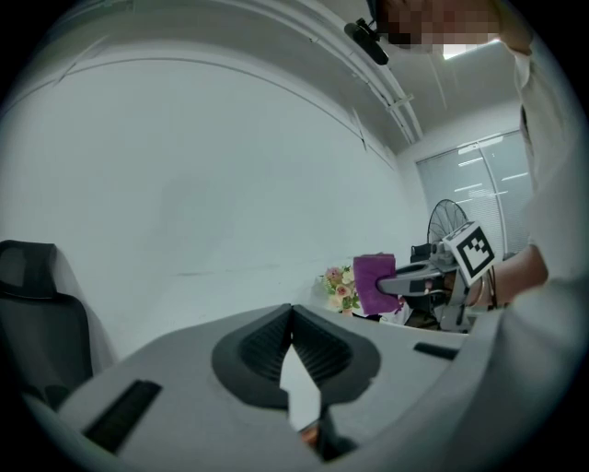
Where in the image do you see a purple cloth, and how far from the camera (in centimeters)? (373,281), 20.7 cm
Out of the spot at (381,207) and the spot at (280,289), which one is the farther away? Reply in plain English. That's the spot at (381,207).
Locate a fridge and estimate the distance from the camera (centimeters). The camera can't see the fridge from here.
